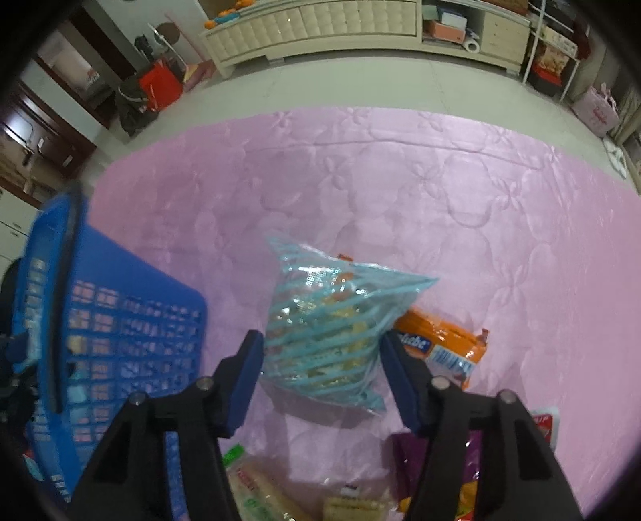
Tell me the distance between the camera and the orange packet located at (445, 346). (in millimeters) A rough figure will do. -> approx. 121 millimeters
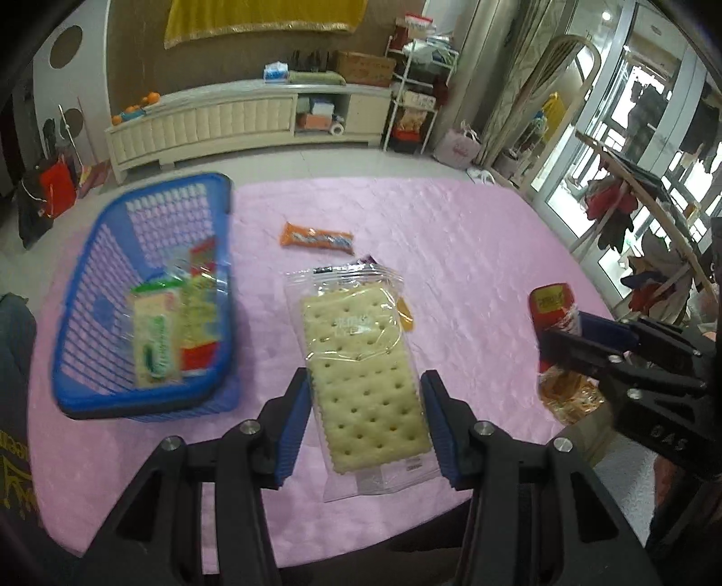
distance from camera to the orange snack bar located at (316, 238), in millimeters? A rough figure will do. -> approx. 387 millimeters
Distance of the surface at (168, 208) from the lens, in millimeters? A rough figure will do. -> approx. 264 millimeters
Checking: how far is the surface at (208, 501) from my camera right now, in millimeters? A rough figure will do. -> approx. 182 millimeters
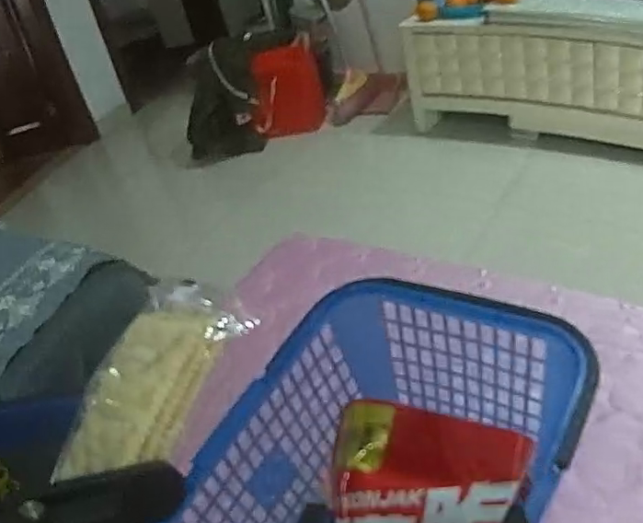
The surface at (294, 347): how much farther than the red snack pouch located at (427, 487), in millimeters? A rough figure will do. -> approx. 243 millimeters
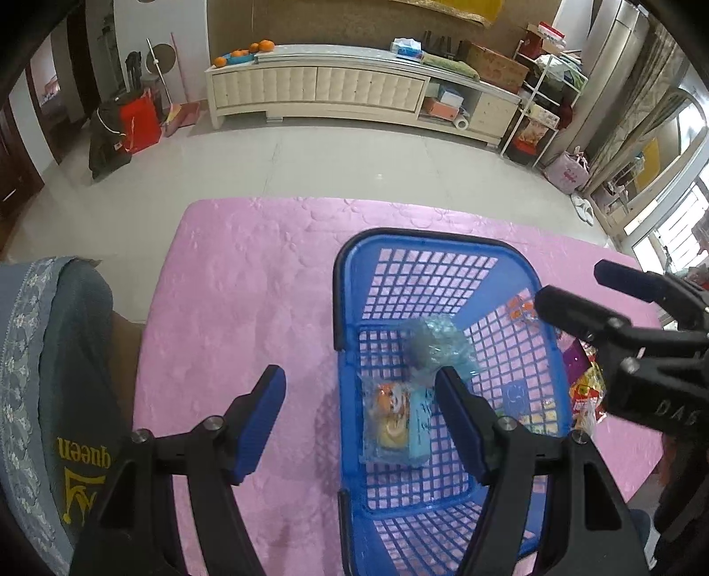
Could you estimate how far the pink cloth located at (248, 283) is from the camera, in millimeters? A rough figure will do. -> approx. 305 millimeters
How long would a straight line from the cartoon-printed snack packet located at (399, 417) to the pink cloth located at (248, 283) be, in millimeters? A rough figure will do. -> approx. 221 millimeters
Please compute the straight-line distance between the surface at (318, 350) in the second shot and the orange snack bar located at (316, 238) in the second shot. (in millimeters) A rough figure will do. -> approx. 299 millimeters
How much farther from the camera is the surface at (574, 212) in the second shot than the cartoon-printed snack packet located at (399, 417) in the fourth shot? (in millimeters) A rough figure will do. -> 1265 millimeters
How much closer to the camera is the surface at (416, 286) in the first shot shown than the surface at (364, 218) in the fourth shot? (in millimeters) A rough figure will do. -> 254 millimeters
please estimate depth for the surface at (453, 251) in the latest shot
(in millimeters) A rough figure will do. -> approx. 213 millimeters
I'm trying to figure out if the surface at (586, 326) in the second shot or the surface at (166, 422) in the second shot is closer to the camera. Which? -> the surface at (586, 326) in the second shot
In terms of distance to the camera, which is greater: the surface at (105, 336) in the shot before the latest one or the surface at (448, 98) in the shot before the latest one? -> the surface at (448, 98) in the shot before the latest one
